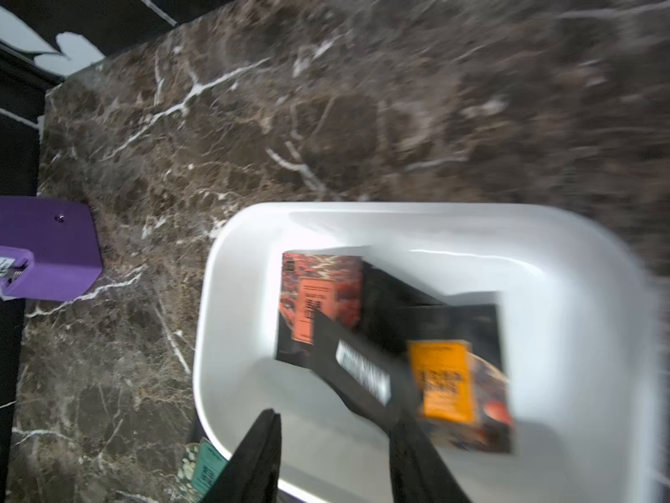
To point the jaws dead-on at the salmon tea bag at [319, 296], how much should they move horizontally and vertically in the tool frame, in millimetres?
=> The alignment correction needed for the salmon tea bag at [319, 296] in the gripper's frame is 11 mm to the left and 39 mm down.
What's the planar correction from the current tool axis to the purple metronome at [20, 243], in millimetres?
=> It's 342 mm to the left and 37 mm down in the gripper's frame.
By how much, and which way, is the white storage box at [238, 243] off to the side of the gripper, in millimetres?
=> Close to 71 mm to the left.
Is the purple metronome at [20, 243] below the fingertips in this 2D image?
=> No.
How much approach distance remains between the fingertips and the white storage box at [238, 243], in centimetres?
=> Approx. 13.1 cm.
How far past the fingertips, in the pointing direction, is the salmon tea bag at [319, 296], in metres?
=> About 0.127 m along the axis.
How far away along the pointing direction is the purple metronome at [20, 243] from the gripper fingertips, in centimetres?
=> Roughly 21.6 cm.
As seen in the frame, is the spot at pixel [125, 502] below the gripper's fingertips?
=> Yes.
